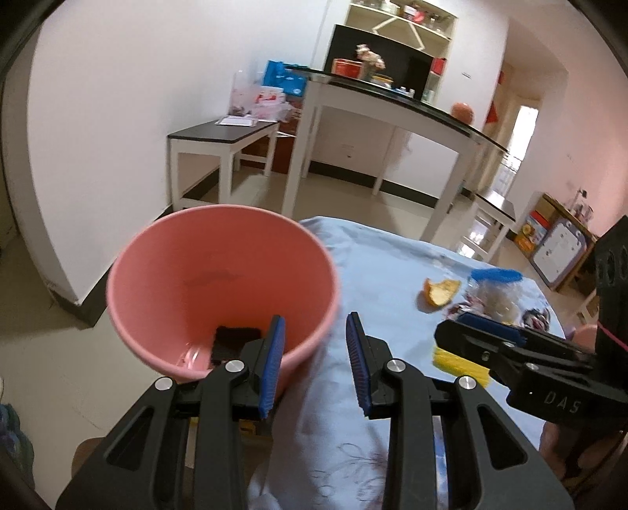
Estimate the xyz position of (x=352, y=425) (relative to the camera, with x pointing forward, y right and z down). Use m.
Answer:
(0.150, 0.028, 0.126)

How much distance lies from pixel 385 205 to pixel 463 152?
109.3 centimetres

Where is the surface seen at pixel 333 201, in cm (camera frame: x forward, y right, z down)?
(163.3, 12.8, -39.4)

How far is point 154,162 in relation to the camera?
2.479 ft

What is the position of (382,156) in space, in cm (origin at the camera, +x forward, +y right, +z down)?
(185.1, 56.4, -85.6)

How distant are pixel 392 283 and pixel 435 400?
243 mm

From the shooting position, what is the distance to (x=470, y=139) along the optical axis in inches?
26.41

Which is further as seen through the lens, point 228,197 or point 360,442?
point 228,197

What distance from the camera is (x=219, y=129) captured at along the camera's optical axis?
3.087 ft

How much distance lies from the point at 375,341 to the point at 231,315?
327mm

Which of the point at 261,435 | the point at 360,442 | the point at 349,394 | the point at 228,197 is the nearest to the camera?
the point at 360,442

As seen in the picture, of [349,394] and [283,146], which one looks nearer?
[349,394]

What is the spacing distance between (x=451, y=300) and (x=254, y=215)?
29.1 cm

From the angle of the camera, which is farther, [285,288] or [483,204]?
[483,204]

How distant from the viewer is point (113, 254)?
2.076ft

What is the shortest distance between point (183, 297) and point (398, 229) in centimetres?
147.8

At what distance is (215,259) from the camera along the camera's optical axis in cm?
32.0

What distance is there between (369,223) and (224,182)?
0.936m

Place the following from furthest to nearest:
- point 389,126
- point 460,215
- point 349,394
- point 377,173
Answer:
point 460,215 > point 377,173 > point 389,126 > point 349,394

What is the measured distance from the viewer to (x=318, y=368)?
0.189 metres

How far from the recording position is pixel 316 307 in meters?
0.250

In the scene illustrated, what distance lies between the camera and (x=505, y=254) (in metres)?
1.832

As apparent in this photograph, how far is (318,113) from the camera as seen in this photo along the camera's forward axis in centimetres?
154.8
